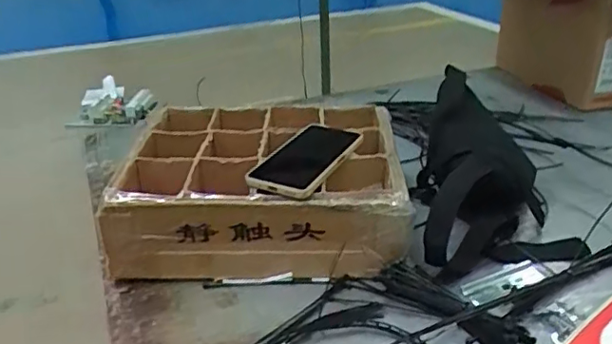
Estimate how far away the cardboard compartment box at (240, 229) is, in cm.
76.7
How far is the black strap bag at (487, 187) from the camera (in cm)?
77.6
